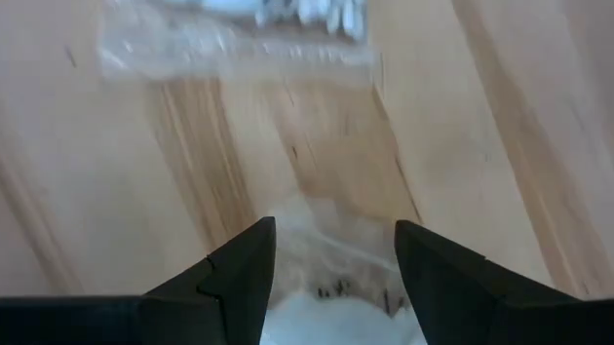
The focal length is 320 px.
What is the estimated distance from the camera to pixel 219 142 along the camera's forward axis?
4.75 inches

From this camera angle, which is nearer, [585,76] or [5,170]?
[5,170]

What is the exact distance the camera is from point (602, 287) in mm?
142

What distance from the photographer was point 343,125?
0.12 metres

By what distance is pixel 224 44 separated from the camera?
11.9cm

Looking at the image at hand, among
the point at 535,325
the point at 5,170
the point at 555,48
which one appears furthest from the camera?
the point at 555,48

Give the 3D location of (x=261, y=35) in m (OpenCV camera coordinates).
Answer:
(-0.017, -0.052, 0.120)

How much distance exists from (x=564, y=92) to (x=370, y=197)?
9.7 cm

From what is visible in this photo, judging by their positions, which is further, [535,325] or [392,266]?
[392,266]

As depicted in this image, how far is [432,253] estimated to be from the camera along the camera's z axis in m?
0.08

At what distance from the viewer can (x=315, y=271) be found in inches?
4.99

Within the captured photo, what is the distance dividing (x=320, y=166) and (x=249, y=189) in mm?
29

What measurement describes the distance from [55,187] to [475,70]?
17.0 cm

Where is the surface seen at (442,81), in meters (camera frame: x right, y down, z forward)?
(0.056, -0.037, 0.129)

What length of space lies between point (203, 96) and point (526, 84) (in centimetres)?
13.4

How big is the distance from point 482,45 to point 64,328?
155 millimetres

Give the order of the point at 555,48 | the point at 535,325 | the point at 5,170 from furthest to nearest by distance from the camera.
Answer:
1. the point at 555,48
2. the point at 5,170
3. the point at 535,325

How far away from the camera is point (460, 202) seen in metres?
0.13

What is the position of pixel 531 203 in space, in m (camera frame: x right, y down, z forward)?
(0.098, 0.013, 0.136)

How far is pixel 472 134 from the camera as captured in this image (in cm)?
13.2

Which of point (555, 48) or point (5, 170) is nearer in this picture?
point (5, 170)

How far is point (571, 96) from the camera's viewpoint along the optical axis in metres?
0.14

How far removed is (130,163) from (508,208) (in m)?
0.15
